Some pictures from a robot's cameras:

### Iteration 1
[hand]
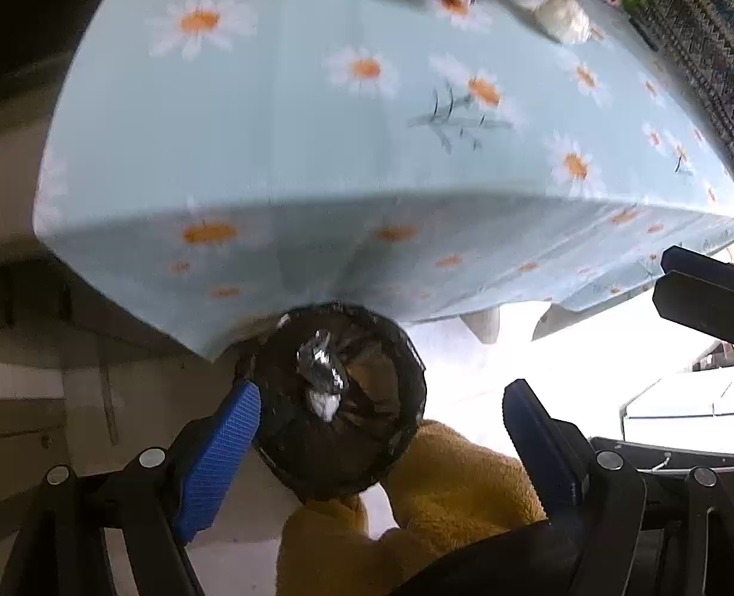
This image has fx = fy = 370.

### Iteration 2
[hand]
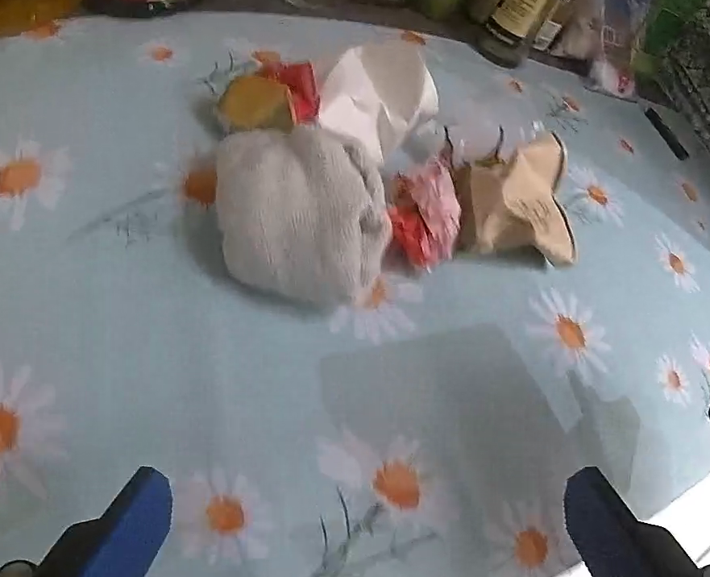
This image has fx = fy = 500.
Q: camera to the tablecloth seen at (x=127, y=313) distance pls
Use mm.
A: 203 millimetres
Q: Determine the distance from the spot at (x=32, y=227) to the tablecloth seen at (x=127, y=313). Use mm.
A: 72 millimetres
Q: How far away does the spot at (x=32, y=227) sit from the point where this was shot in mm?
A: 207 millimetres
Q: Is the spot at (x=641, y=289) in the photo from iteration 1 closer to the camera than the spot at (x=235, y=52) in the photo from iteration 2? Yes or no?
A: no
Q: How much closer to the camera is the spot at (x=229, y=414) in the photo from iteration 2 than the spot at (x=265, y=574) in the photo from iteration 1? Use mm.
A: 597 millimetres
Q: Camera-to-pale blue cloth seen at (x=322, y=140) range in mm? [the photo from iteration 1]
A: 152 millimetres
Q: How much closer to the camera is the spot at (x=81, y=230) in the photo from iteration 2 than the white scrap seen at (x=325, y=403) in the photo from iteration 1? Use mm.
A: 327 millimetres
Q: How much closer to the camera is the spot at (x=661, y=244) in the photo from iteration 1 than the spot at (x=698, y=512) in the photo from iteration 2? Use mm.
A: 905 millimetres
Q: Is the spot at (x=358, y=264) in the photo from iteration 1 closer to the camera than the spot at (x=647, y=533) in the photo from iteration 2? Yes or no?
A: no
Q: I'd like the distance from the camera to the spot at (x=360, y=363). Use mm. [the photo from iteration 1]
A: 569 millimetres
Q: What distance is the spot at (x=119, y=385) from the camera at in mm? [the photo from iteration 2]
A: 186 millimetres
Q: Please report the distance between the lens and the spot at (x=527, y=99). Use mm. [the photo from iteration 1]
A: 201 millimetres
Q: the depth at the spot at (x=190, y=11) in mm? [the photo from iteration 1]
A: 149 millimetres
